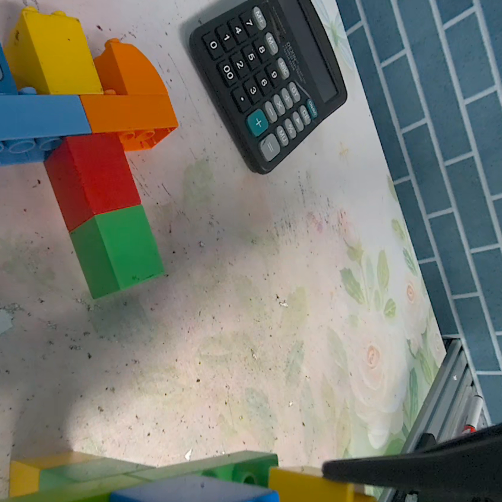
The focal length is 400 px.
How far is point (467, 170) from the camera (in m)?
0.543
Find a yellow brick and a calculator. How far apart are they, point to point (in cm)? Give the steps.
Yellow brick: pixel (47, 46), depth ≈ 19.7 cm
Calculator: pixel (264, 56), depth ≈ 34.2 cm
Gap in the image plane ≈ 15.0 cm
Depth gap = 34.2 - 19.7 = 14.5 cm
Straight-line distance = √(gap in the image plane² + depth gap²) = √(15.0² + 14.5²) = 20.9 cm
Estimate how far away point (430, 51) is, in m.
0.523
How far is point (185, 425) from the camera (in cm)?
25.6
